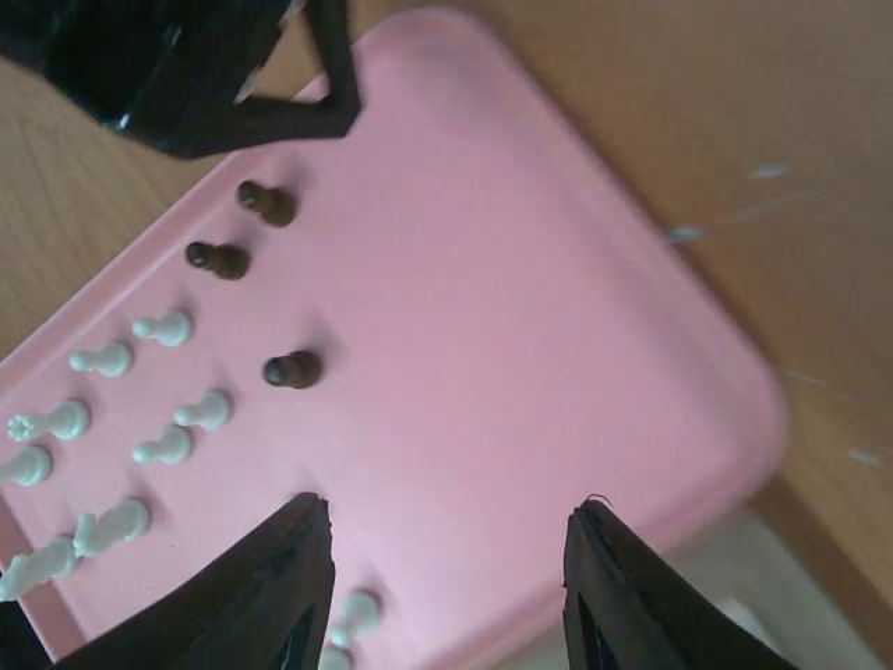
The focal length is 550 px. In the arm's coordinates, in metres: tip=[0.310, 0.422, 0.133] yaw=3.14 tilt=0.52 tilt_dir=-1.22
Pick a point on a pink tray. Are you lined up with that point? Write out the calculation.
Pink tray: pixel (528, 359)
Spot straight below the gripper: (515, 434)
Error right in the image ≈ 0.004 m
Error up in the image ≈ 0.029 m
Image right, in the arm's axes = (cos(yaw), sin(yaw)) = (cos(3.14), sin(3.14)) = (-1.000, 0.002)
Image up, in the arm's axes = (-sin(yaw), cos(yaw)) = (-0.002, -1.000)
Move = error right × image right + error up × image up = 0.004 × (-1.000, 0.002) + 0.029 × (-0.002, -1.000) = (-0.004, -0.029) m
New position = tip + move = (0.310, 0.422) + (-0.004, -0.029) = (0.306, 0.393) m
Distance to move = √((-0.004)² + (-0.029)²) = 0.029 m
Lined up (within 0.02 m)? 0.029 ≥ 0.02, so no
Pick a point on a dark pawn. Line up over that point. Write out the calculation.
Dark pawn: pixel (228, 261)
Spot straight below the gripper: (515, 434)
Error right in the image ≈ -0.116 m
Error up in the image ≈ 0.068 m
Image right, in the arm's axes = (cos(yaw), sin(yaw)) = (cos(3.14), sin(3.14)) = (-1.000, 0.002)
Image up, in the arm's axes = (-sin(yaw), cos(yaw)) = (-0.002, -1.000)
Move = error right × image right + error up × image up = -0.116 × (-1.000, 0.002) + 0.068 × (-0.002, -1.000) = (0.116, -0.068) m
New position = tip + move = (0.310, 0.422) + (0.116, -0.068) = (0.426, 0.354) m
Distance to move = √(0.116² + (-0.068)²) = 0.134 m
Already lined up (within 0.02 m)? 0.134 ≥ 0.02, so no
